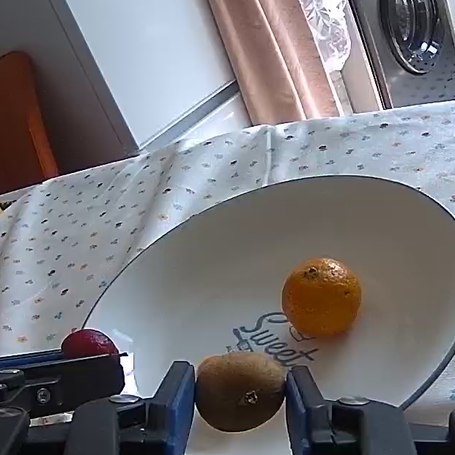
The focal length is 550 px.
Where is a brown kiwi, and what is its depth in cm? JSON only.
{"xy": [237, 387], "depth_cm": 13.6}
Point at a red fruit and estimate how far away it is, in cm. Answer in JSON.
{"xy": [79, 343], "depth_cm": 20.8}
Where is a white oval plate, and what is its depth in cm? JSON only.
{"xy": [201, 291], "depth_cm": 33.3}
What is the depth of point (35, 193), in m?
0.642
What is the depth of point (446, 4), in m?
1.926
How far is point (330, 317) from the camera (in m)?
0.260
